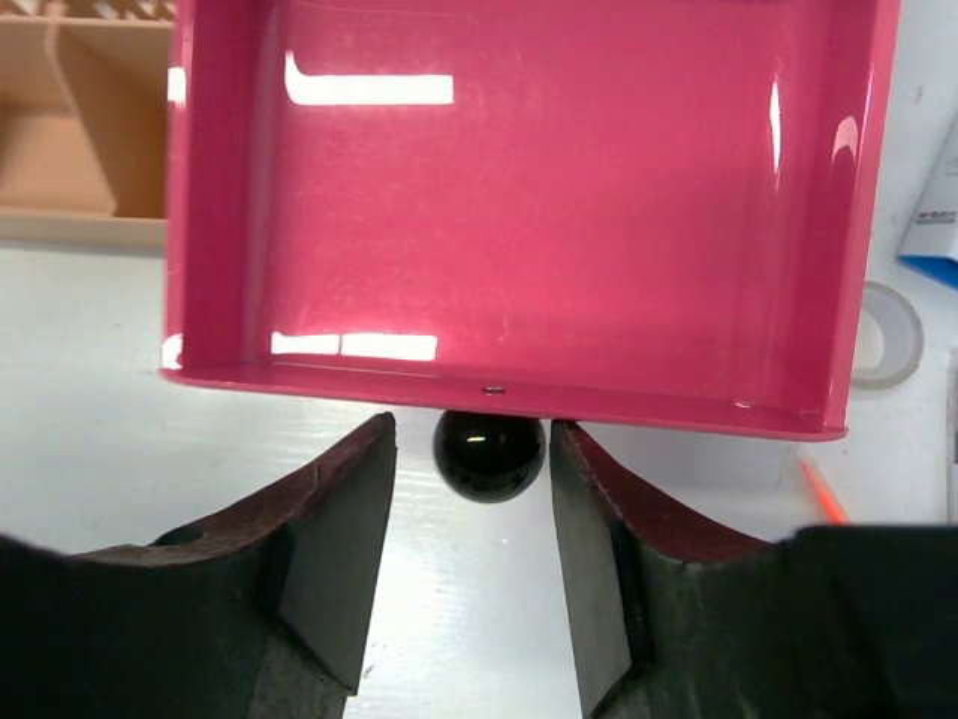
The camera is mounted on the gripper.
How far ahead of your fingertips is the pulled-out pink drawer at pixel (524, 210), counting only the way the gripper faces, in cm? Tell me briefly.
About 5.9 cm, forward only.
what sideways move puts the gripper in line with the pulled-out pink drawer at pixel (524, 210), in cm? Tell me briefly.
Around 1.5 cm to the right.
